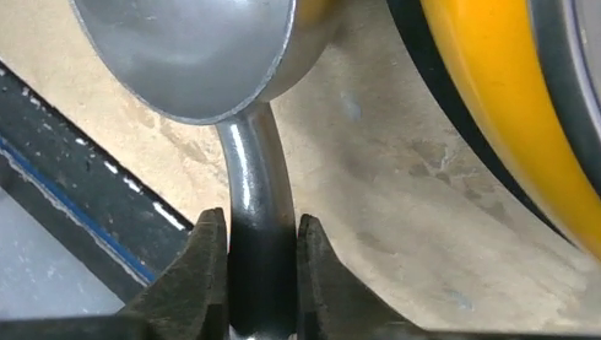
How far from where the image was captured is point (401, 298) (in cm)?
18.4

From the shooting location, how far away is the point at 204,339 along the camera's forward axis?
0.224 feet

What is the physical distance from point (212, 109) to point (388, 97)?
49 mm

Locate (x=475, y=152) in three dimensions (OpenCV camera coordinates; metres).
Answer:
(0.041, -0.004, 0.128)

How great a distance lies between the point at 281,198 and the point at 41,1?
0.496 feet

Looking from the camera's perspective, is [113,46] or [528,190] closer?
[528,190]

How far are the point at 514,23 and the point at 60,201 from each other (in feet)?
0.919

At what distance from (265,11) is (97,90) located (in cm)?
12.4

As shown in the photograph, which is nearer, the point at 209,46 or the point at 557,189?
the point at 557,189

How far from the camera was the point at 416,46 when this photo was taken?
0.392 feet

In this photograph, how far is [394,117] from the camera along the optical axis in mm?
144

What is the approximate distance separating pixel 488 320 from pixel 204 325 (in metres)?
0.119

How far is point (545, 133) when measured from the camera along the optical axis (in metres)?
0.074

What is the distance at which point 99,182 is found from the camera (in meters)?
0.260

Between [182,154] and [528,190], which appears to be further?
[182,154]

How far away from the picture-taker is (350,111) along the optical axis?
0.496 feet

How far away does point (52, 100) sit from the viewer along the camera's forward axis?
24.9 centimetres

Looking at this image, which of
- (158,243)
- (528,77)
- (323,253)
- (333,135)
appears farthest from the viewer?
(158,243)

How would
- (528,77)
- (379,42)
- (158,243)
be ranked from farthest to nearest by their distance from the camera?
(158,243)
(379,42)
(528,77)

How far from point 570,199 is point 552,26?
2.6cm

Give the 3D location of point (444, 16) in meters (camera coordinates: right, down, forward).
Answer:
(0.020, -0.021, 0.075)

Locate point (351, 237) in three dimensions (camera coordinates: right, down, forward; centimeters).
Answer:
(1.7, 2.3, 18.1)

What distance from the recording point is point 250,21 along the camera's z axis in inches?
4.97
